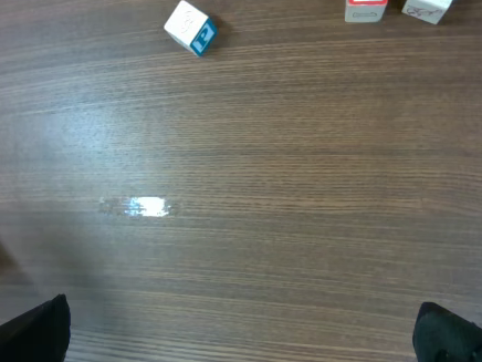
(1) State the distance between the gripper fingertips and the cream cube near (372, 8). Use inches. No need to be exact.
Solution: 11 in
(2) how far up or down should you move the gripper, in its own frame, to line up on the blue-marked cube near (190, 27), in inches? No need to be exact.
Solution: up: 3 in
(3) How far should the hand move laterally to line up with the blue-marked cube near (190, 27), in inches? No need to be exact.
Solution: left: 2 in
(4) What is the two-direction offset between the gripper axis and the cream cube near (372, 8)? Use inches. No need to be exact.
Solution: right: 4 in, up: 3 in
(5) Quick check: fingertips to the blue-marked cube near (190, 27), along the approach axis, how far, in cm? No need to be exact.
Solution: 27 cm
